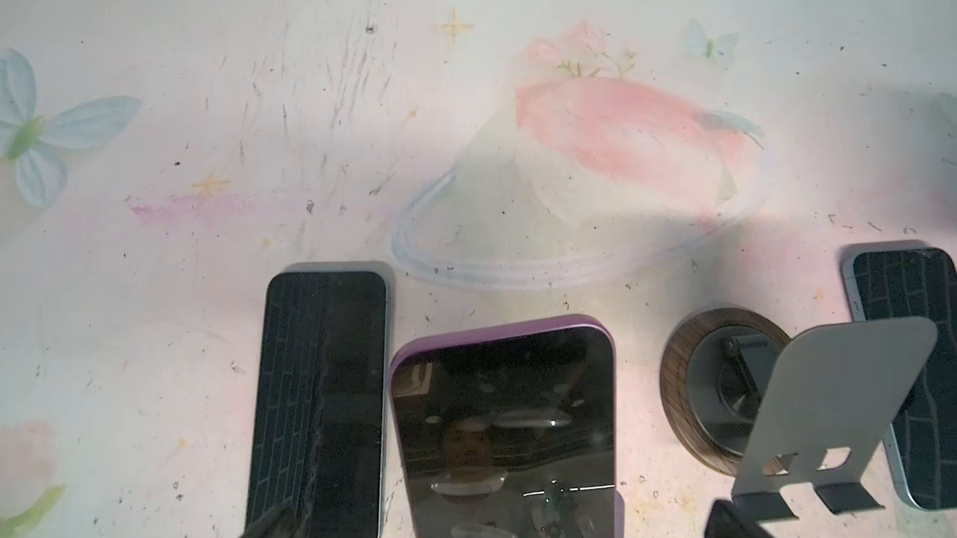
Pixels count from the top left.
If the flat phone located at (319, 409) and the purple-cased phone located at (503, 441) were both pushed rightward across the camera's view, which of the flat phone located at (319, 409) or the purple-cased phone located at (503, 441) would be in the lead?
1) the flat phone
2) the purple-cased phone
2)
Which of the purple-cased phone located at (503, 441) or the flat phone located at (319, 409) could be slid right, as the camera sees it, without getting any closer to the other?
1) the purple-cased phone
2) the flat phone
1)
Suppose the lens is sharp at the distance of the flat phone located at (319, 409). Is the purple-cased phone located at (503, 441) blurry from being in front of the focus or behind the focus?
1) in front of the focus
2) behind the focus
1)
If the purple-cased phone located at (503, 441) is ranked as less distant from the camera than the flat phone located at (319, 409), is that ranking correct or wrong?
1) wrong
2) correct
2)
